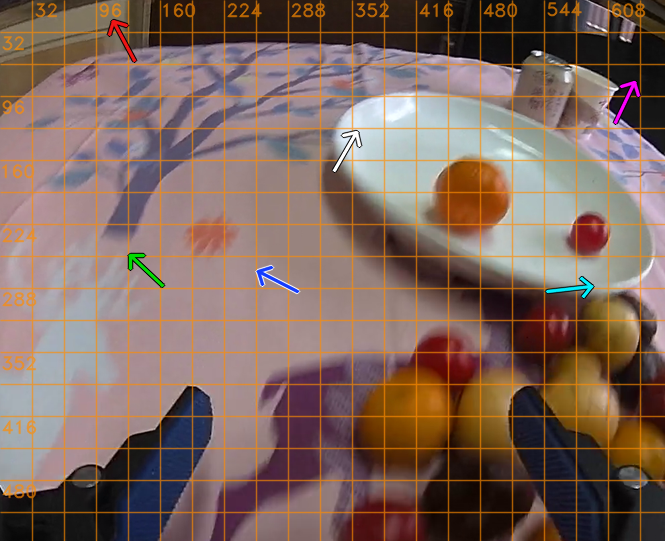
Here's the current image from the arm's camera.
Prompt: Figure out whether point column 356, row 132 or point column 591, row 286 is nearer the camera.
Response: point column 591, row 286

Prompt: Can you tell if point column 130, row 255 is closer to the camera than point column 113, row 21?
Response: yes

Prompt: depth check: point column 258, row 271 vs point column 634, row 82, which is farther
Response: point column 634, row 82

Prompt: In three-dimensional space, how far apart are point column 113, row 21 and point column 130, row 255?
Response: 1023 millimetres

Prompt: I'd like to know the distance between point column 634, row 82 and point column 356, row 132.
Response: 1360 millimetres

